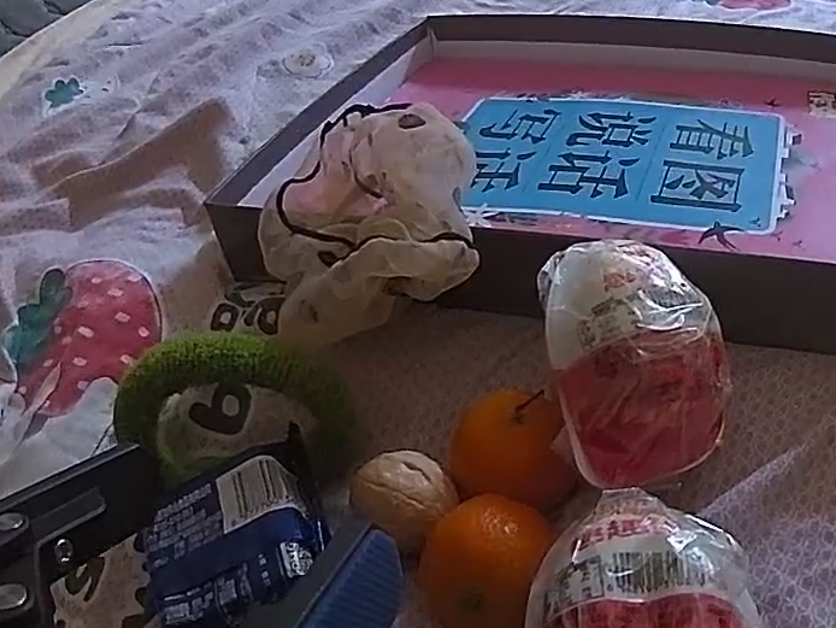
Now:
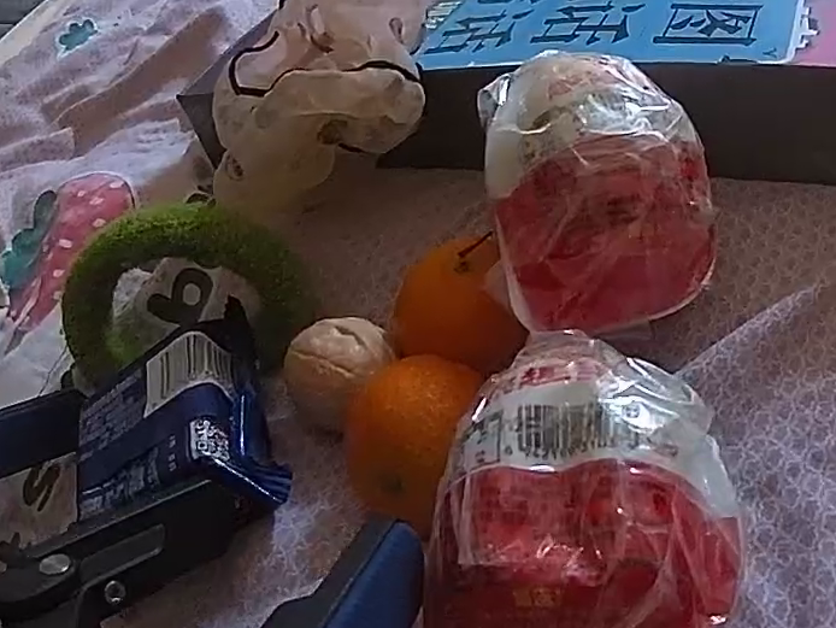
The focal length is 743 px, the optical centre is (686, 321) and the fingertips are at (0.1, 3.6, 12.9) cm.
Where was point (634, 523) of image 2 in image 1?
out of view
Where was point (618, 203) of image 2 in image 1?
[666, 386]
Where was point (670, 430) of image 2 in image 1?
[723, 571]
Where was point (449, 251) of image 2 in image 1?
[503, 402]
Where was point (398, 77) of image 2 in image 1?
[462, 247]
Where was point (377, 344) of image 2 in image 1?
[439, 479]
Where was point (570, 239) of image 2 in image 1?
[626, 411]
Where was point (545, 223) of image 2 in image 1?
[605, 398]
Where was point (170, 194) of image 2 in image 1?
[196, 300]
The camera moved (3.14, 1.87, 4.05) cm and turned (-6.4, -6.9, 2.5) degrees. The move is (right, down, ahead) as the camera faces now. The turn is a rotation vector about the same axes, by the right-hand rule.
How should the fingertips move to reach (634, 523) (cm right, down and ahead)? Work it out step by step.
Same point in image 1: out of view, so can't triangulate
Estimated depth ≈ 10.2 cm
Right of the camera = (x - centre x) · depth / focal length = (634 - 686) · 10.2 / 743 = -0.7 cm
Down from the camera = (y - centre y) · depth / focal length = (523 - 321) · 10.2 / 743 = 2.8 cm
Offset = (right, down, depth) - fingertips = (-0.7, 2.8, 10.2) - (0.1, 3.6, 12.9) = (-0.8, -0.8, -2.7) cm
Between the fingers? maybe
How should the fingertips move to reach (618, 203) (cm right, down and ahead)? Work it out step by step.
Same point in image 1: (666, 386)
Lens distortion: small
Without the rotation = (666, 386) rotated by (6.4, 6.9, -2.5) degrees = (757, 302)
Disparity in x = 757 - 618 = 139 px
Pixels from centre = 757 - 686 = 71 px
Depth = (focal length · move right - pixels from centre · move ahead) / disparity = (743 · 3.14 - 71 · 4.05) / 139 = (2333.02 - 287.55) / 139 = 2045.47 / 139 = 14.7 cm
Right of the camera = (x - centre x) · depth / focal length = (618 - 686) · 14.7 / 743 = -1.3 cm
Down from the camera = (y - centre y) · depth / focal length = (203 - 321) · 14.7 / 743 = -2.3 cm
Offset = (right, down, depth) - fingertips = (-1.3, -2.3, 14.7) - (0.1, 3.6, 12.9) = (-1.4, -5.9, 1.8) cm
Between the fingers? no
